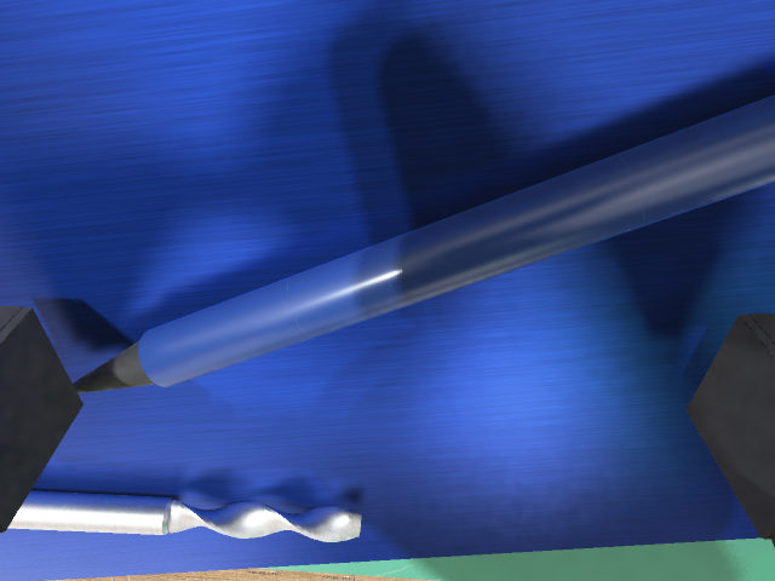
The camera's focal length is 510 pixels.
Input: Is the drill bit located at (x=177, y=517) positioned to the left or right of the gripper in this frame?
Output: left
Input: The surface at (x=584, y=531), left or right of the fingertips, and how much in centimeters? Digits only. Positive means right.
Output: 5.3
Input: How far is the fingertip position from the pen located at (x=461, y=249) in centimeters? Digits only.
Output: 2.6
